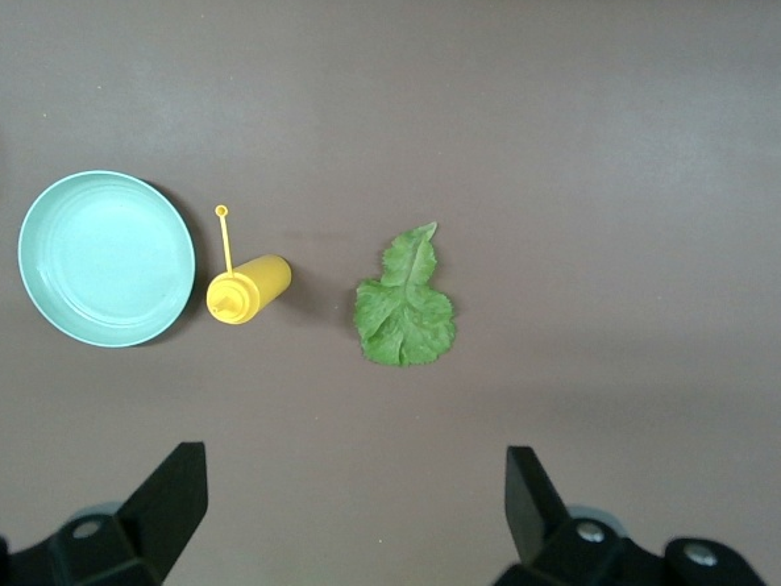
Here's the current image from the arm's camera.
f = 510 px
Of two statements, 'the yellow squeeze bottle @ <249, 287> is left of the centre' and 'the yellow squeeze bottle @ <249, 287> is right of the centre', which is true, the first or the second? the first
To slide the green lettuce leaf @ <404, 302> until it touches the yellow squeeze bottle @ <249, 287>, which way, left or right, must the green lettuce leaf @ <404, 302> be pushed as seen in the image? left
